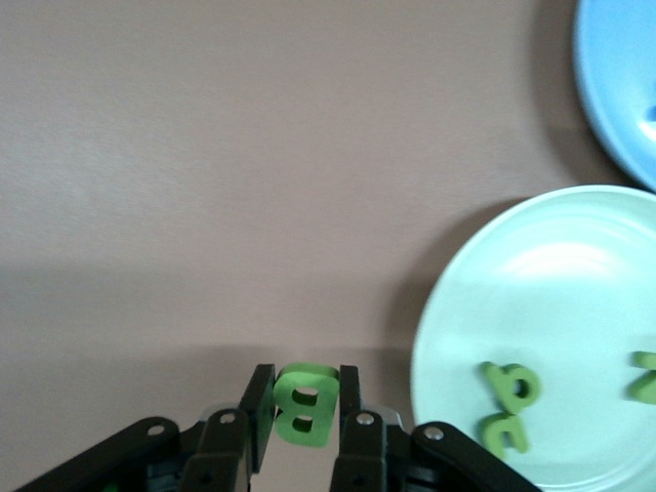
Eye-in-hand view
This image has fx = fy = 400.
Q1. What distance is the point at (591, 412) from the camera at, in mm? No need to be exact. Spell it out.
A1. two hundred thirty-seven millimetres

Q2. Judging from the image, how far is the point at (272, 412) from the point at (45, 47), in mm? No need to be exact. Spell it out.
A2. two hundred nineteen millimetres

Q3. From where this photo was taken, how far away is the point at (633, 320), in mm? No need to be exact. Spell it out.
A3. two hundred thirty-six millimetres

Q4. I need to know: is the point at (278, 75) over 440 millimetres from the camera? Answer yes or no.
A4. no

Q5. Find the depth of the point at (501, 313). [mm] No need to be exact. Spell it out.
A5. two hundred twenty-nine millimetres

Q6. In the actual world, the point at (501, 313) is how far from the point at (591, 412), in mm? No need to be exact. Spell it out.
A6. eighty-five millimetres

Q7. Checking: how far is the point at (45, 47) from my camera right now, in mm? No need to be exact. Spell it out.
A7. two hundred eight millimetres

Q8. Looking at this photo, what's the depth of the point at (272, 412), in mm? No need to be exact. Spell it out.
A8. one hundred fifty-six millimetres

